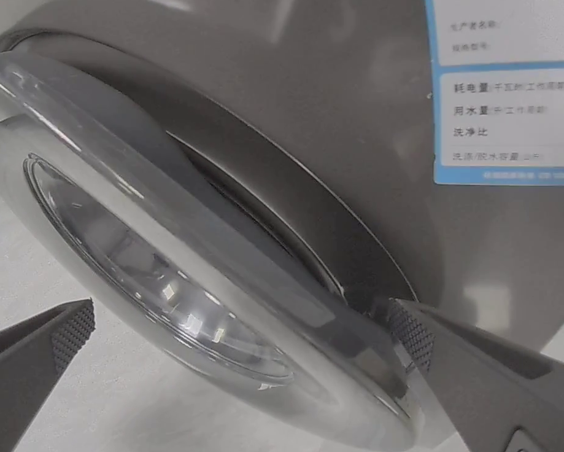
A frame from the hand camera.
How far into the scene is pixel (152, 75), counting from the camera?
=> 10.6 cm
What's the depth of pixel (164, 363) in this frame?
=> 72.9 cm
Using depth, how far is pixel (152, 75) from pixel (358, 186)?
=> 8.7 cm
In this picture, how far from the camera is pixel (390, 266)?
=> 13.7 cm
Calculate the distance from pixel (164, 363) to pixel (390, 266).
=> 74.3 cm
